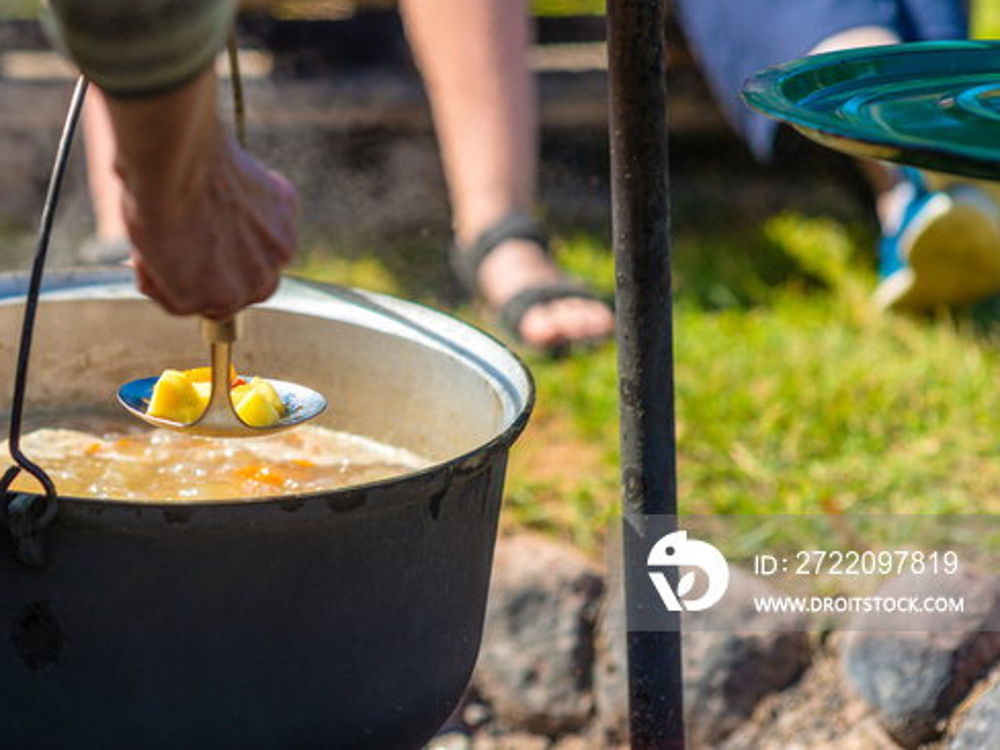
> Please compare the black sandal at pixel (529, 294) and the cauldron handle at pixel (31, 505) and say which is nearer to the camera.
the cauldron handle
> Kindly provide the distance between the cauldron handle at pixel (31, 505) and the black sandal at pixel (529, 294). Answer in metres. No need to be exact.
1.0 m
